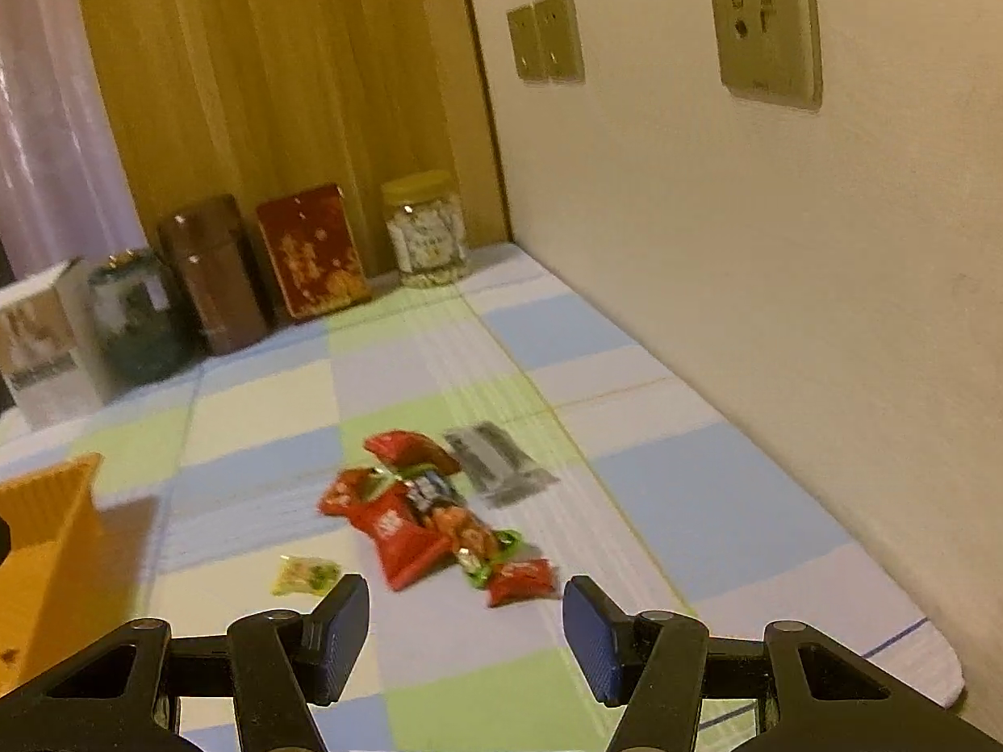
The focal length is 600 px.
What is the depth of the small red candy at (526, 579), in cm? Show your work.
Real size ≈ 3.9 cm
Endpoints: (487, 587), (553, 574)
Apparent size = √((553 - 487)² + (587 - 574)²) = 67 px
Depth = focal length × real size / apparent size = 600 × 3.9 / 67 = 34.9 cm
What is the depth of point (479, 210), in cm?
83.0
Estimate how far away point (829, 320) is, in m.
0.299
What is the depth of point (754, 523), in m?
0.353
